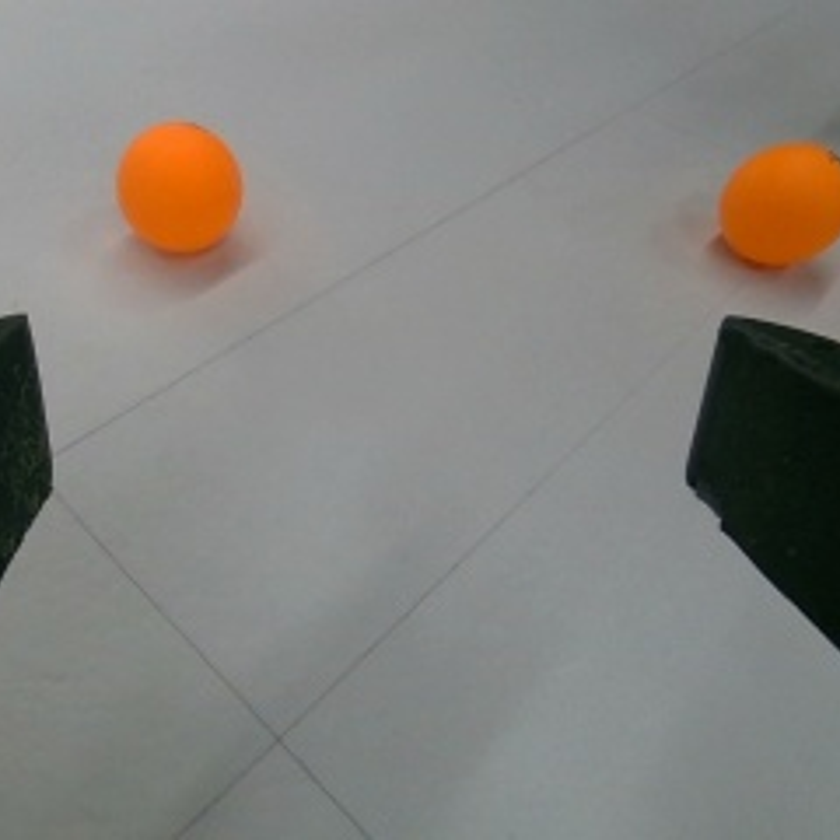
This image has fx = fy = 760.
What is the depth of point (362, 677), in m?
0.16
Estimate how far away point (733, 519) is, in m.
0.09
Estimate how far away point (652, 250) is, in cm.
27.3
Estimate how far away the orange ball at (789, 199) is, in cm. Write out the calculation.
Physical size: about 3.8 cm
Endpoints: (789, 145), (789, 264)
Apparent size = 264 - 145 = 119 px
Distance from the camera = focal length * physical size / apparent size = 760 * 3.8 / 119 = 24.3 cm
